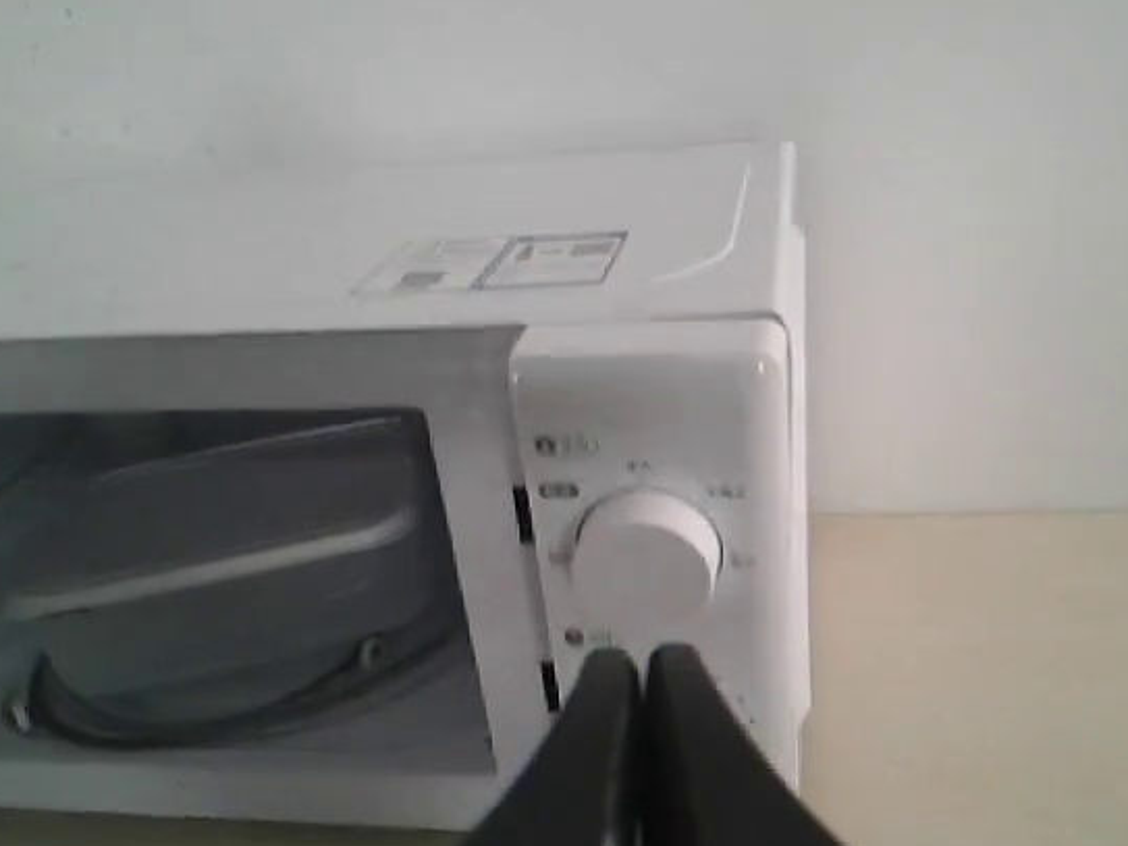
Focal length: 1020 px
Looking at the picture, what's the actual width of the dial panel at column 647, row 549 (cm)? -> Best guess: 4.6 cm.
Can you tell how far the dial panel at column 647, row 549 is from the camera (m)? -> 0.301 m, roughly.
